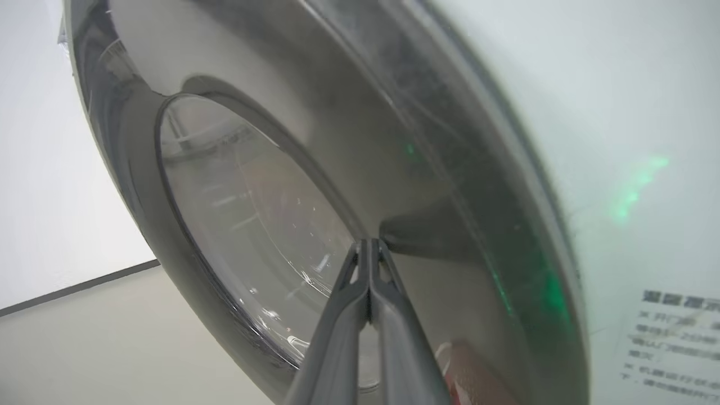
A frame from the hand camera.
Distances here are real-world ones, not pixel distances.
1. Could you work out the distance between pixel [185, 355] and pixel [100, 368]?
roughly 27.9 centimetres
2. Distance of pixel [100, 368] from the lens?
roughly 80.5 centimetres
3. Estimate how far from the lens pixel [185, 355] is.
roughly 79.9 centimetres
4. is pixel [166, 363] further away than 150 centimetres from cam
no
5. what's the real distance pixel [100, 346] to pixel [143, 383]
roughly 25.0 centimetres
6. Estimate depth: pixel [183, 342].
roughly 84.2 centimetres
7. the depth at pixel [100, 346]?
roughly 84.6 centimetres
